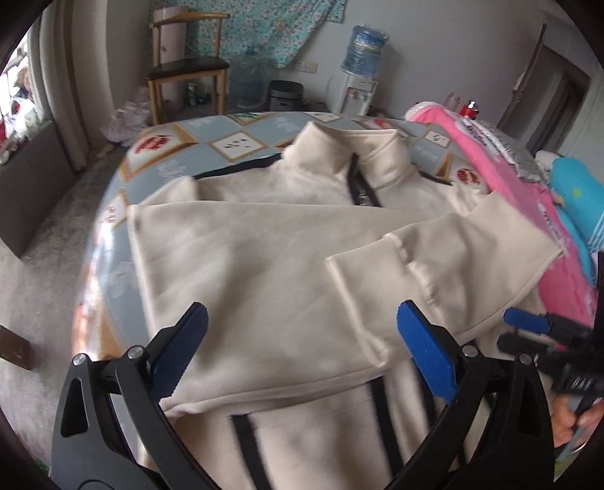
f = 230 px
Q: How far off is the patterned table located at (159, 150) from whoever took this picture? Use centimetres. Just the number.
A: 28.0
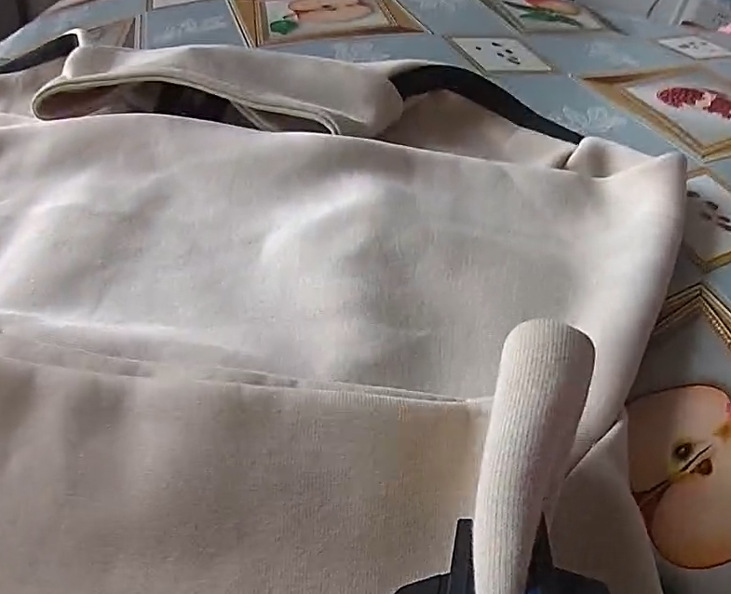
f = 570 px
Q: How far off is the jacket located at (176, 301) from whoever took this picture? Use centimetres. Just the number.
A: 19.4
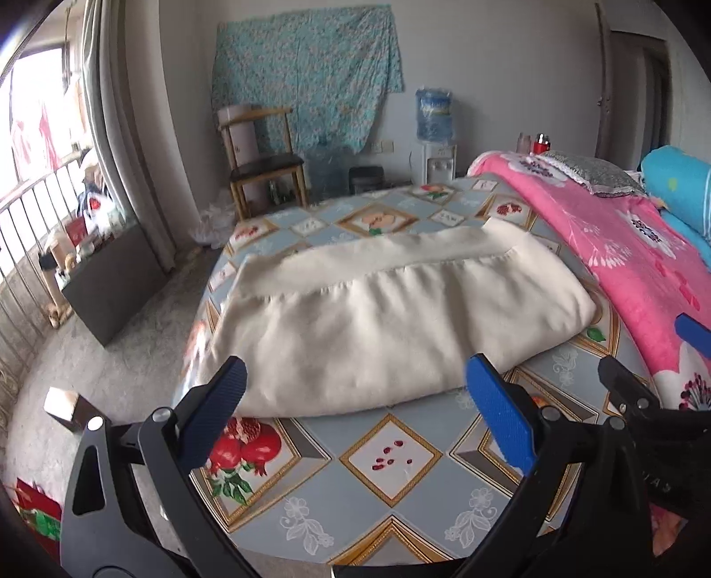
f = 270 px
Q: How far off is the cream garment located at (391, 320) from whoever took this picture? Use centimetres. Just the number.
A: 29.3
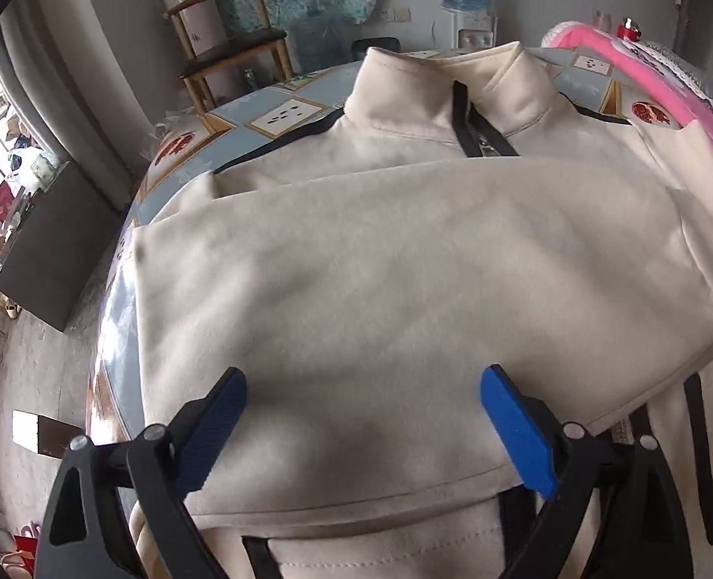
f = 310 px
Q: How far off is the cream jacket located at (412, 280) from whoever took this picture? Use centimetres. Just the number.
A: 13.3
